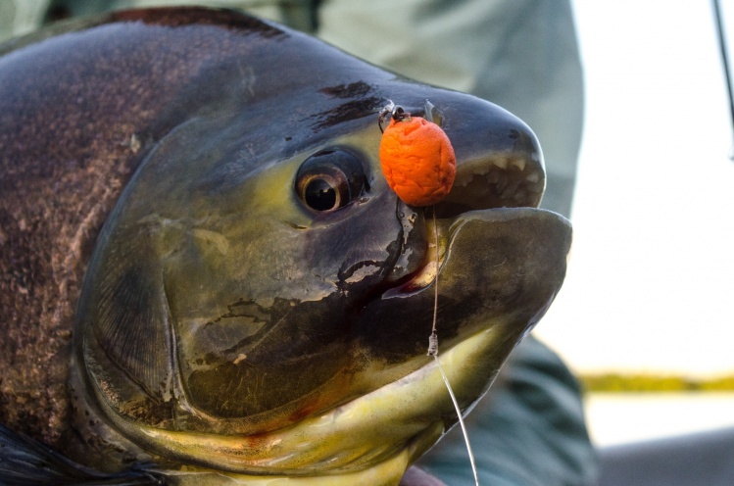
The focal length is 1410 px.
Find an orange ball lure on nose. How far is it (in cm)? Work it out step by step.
Location: (415, 158)
Edge pixels: (391, 102), (436, 202)
Apparent size = sqrt((436 - 391)^2 + (202 - 102)^2) = 110 px
Physical size: about 2.8 cm
Distance = focal length * physical size / apparent size = 1410 * 2.8 / 110 = 35.9 cm
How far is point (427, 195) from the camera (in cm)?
35.8
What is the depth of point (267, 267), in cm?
37.8
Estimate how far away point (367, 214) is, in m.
0.371
